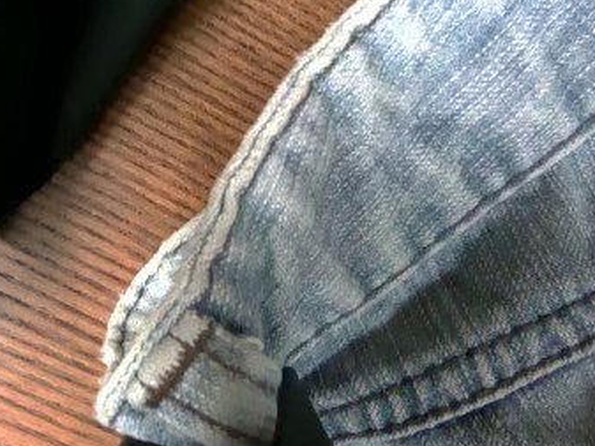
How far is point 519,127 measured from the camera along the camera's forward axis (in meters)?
0.10

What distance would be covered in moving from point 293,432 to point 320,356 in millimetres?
28

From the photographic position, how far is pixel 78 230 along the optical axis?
93 mm

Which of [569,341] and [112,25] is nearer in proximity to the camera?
[112,25]

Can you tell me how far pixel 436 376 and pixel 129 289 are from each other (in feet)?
0.18

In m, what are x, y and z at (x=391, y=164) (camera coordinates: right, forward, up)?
(0.015, 0.094, 0.009)

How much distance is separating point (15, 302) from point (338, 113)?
0.06 m

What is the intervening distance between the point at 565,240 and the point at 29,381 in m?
0.10

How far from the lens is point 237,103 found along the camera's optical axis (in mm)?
93

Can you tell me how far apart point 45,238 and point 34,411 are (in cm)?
3.2

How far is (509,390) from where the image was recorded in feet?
0.35

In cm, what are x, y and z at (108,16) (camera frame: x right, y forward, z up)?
(-2.6, 7.5, 2.8)

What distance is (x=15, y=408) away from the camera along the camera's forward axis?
97 mm

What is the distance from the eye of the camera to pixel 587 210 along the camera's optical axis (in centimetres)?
10.4

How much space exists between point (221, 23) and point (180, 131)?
0.02 m

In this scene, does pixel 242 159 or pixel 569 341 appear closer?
pixel 242 159

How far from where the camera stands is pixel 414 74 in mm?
90

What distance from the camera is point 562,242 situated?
10.4 cm

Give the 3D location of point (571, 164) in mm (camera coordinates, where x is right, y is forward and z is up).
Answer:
(46, 101, 10)

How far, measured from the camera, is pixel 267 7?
0.298ft
